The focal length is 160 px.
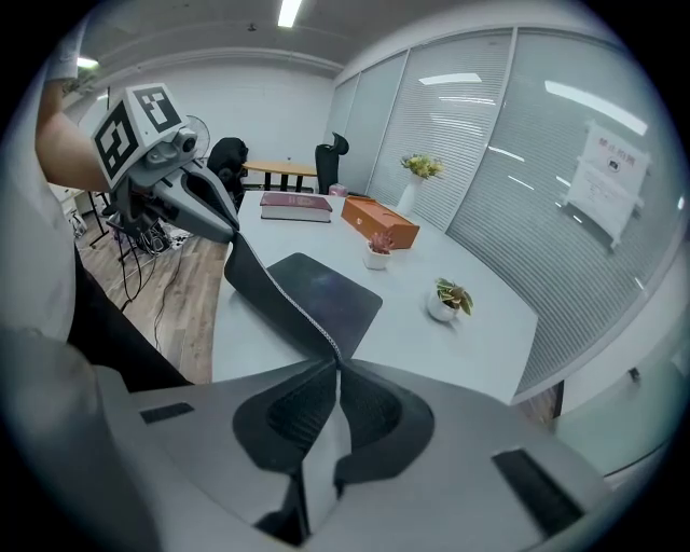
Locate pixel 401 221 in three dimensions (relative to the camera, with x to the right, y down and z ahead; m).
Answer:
(0.192, -0.184, 0.494)

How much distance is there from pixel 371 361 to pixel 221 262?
1.579 metres

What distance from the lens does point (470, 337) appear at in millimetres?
267

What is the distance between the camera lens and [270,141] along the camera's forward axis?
2495 millimetres

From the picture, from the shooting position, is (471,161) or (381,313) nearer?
(381,313)

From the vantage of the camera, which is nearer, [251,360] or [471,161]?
[251,360]

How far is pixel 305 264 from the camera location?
12.60 inches

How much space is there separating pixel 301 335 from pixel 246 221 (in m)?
0.421

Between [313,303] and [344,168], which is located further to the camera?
[344,168]

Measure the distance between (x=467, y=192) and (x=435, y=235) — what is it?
471mm

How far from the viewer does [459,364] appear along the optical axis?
216 millimetres

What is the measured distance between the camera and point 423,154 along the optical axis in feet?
3.346

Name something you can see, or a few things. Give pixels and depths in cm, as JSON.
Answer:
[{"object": "mat", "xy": [323, 290], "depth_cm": 27.9}]

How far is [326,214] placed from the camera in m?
0.492

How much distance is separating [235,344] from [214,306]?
1086mm

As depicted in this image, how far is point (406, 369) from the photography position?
0.658 ft

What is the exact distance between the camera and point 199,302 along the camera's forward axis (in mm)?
931

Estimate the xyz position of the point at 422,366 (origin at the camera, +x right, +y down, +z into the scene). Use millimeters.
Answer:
(117, 129, 208)
